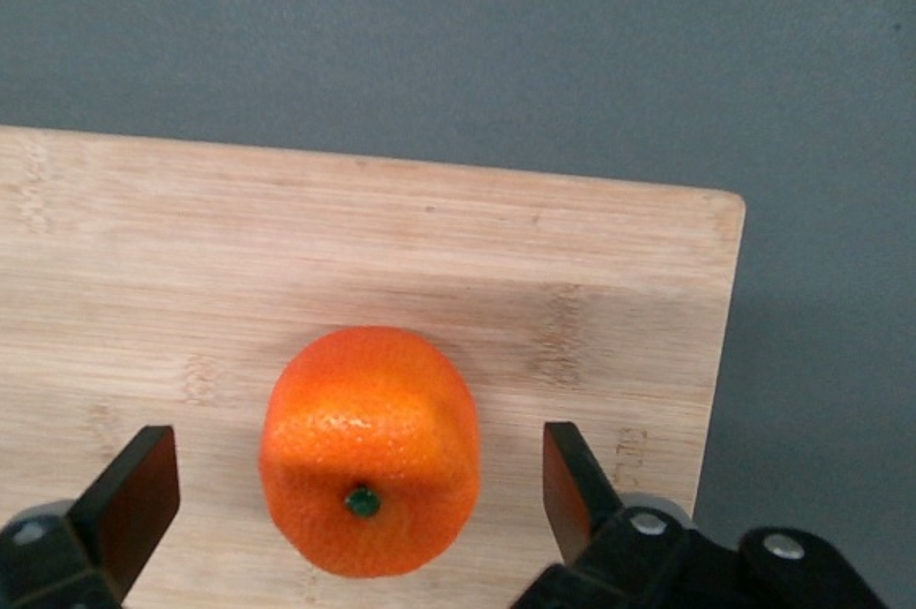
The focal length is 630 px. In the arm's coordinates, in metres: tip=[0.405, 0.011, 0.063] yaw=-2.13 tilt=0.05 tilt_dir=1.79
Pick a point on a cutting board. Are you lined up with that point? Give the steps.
Cutting board: pixel (85, 289)
Going straight down, the gripper lands at: (363, 461)
Error right in the image: about -0.103 m
Error up in the image: about 0.035 m
Image right, in the arm's axes = (cos(yaw), sin(yaw)) = (cos(-2.13), sin(-2.13)) = (-0.531, -0.848)
Image up, in the arm's axes = (-sin(yaw), cos(yaw)) = (0.848, -0.531)
Move = error right * image right + error up * image up = -0.103 * (-0.531, -0.848) + 0.035 * (0.848, -0.531) = (0.084, 0.069) m
Goal = tip + move = (0.405, 0.011) + (0.084, 0.069) = (0.489, 0.080) m
Length of the move = sqrt(0.084^2 + 0.069^2) = 0.109 m
Lined up (within 0.02 m)? 0.109 >= 0.02, so no
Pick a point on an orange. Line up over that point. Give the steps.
Orange: pixel (370, 442)
Going straight down, the gripper lands at: (363, 461)
Error right in the image: about 0.002 m
Error up in the image: about 0.005 m
Image right, in the arm's axes = (cos(yaw), sin(yaw)) = (cos(-2.13), sin(-2.13)) = (-0.531, -0.848)
Image up, in the arm's axes = (-sin(yaw), cos(yaw)) = (0.848, -0.531)
Move = error right * image right + error up * image up = 0.002 * (-0.531, -0.848) + 0.005 * (0.848, -0.531) = (0.003, -0.004) m
Goal = tip + move = (0.405, 0.011) + (0.003, -0.004) = (0.408, 0.007) m
Length of the move = sqrt(0.003^2 + (-0.004)^2) = 0.005 m
Already lined up (within 0.02 m)? 0.005 < 0.02, so yes
